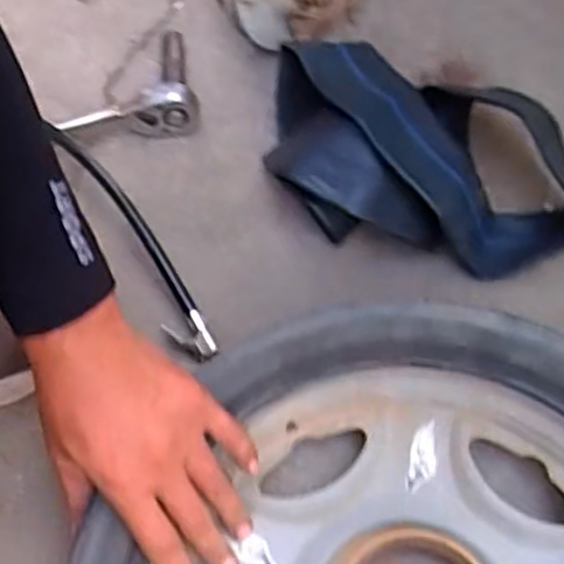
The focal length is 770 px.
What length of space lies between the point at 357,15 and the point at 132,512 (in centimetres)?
47.8

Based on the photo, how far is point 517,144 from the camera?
2.114 feet

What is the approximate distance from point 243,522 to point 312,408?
0.087 meters

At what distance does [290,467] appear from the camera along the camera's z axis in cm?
51.8

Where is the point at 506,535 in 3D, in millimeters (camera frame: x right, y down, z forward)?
(139, 158, 474)

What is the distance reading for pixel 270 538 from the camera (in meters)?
0.478

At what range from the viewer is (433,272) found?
57.8 centimetres

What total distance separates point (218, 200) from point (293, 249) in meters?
0.078

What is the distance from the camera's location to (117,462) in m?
0.416

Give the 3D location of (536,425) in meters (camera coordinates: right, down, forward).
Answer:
(0.158, 0.090, 0.478)

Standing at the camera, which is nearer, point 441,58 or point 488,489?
point 488,489

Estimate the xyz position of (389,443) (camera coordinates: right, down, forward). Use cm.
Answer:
(7.1, 10.6, 50.3)

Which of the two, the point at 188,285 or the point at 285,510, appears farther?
the point at 188,285

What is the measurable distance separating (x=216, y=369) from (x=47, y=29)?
40.8 cm

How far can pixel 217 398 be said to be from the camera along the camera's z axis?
468mm

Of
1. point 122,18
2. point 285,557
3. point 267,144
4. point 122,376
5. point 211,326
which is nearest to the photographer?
point 122,376

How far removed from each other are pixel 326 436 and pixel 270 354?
74 millimetres

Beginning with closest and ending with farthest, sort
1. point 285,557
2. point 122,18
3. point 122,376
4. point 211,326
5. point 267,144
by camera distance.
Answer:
point 122,376 < point 285,557 < point 211,326 < point 267,144 < point 122,18

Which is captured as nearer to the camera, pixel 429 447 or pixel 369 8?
pixel 429 447

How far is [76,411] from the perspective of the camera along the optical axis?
1.358 feet

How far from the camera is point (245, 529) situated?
0.472 metres

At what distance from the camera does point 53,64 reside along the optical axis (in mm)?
691

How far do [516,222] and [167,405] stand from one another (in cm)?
32.1
